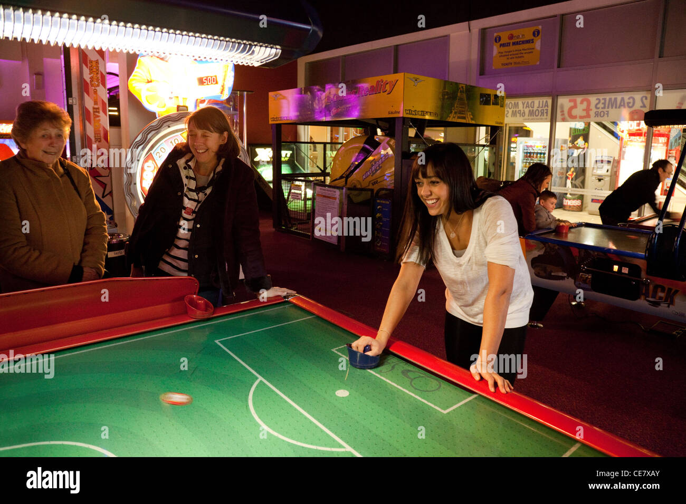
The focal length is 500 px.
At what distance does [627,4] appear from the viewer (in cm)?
719

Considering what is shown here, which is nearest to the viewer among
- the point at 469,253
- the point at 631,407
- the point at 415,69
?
the point at 469,253

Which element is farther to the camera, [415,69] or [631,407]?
[415,69]

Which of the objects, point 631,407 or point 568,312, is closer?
point 631,407

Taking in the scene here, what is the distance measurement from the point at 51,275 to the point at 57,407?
1189 millimetres

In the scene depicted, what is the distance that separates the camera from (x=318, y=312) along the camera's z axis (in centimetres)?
220

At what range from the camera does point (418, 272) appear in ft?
6.46

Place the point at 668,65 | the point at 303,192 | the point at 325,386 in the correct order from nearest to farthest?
the point at 325,386 < the point at 668,65 < the point at 303,192

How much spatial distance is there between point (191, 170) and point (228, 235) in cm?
40

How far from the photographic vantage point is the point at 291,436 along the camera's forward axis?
50.8 inches

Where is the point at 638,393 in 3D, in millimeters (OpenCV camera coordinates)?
(1957, 936, 3291)

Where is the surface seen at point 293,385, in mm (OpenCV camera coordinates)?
(-155, 420, 1560)

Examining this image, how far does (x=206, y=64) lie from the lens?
450 cm

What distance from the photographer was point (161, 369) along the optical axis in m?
1.63

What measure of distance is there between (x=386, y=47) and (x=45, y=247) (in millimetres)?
9670

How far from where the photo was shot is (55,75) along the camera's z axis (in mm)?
5730

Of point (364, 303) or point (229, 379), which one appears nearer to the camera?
point (229, 379)

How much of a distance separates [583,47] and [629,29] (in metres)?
0.67

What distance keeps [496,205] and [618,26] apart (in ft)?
23.9

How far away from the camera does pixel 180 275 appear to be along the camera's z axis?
96.5 inches

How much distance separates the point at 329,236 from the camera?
297 inches

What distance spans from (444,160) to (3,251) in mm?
1977

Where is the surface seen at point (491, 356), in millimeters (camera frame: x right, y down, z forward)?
(495, 347, 1653)
